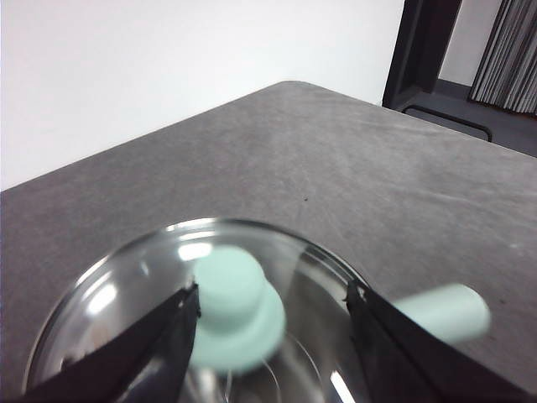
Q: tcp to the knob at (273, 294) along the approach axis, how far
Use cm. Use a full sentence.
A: Along the gripper's pointing direction, the knob at (273, 294) lies ahead of the fingertips by 3.9 cm.
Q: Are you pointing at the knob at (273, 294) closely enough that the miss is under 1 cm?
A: no
